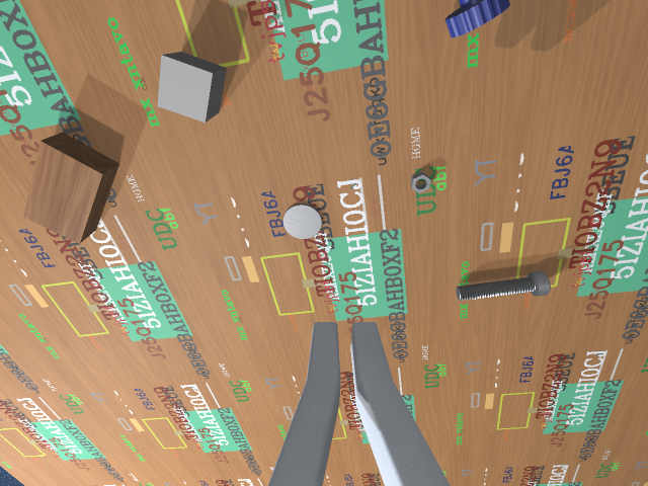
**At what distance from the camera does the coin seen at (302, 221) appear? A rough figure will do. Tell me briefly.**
8 in from the camera.

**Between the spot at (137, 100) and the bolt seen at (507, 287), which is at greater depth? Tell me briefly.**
That's the bolt seen at (507, 287).

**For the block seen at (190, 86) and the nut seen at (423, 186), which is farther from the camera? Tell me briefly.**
It would be the nut.

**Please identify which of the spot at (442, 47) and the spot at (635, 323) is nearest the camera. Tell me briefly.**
Going with the spot at (442, 47).

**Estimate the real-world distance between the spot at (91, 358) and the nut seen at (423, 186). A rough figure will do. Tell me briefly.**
Around 12 in.

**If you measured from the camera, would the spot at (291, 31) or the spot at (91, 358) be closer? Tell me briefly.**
The spot at (291, 31) is nearer.

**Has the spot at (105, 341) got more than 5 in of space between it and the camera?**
Yes

